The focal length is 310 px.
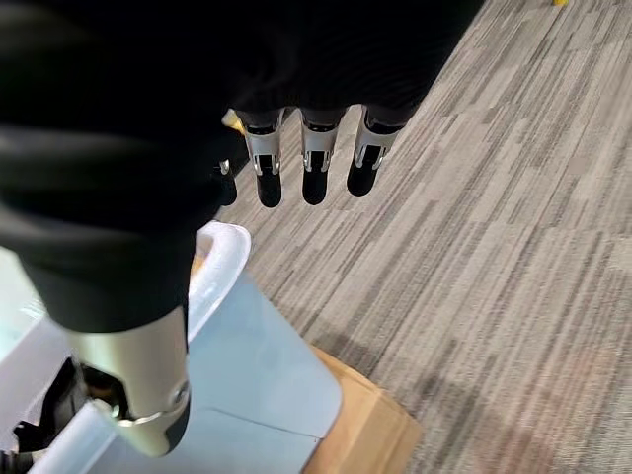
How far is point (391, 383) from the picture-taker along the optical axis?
1.807 ft

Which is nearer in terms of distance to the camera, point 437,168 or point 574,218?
point 574,218

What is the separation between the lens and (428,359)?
1.787ft

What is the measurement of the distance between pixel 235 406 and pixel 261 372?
3.0 cm

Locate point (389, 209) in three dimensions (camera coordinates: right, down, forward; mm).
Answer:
(241, -115, 849)

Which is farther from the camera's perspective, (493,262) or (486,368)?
(493,262)

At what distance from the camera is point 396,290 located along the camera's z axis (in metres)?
0.67

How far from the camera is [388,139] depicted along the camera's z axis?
13.5 cm

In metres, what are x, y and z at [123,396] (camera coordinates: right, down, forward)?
(-0.041, 0.033, 0.072)

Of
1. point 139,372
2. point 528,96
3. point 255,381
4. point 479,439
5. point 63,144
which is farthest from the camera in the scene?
point 528,96

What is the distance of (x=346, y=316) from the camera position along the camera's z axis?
0.70 meters

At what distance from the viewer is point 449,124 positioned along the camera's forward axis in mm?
942

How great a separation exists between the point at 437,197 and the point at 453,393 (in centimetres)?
47.5

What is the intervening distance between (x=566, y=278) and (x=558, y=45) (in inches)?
32.62

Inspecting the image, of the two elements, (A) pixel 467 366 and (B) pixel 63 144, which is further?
(A) pixel 467 366

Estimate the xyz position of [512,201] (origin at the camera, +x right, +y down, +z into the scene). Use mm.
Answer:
(448, -107, 666)

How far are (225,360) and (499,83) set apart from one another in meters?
1.14

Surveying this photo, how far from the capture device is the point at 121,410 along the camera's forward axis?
0.07 metres

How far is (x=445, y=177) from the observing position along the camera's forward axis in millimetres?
817

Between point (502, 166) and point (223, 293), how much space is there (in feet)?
2.60

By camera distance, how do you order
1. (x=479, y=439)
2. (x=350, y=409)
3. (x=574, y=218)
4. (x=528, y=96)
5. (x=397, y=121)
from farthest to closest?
(x=528, y=96)
(x=574, y=218)
(x=479, y=439)
(x=350, y=409)
(x=397, y=121)

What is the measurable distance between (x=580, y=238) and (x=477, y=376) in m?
0.31

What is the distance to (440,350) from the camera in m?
0.55
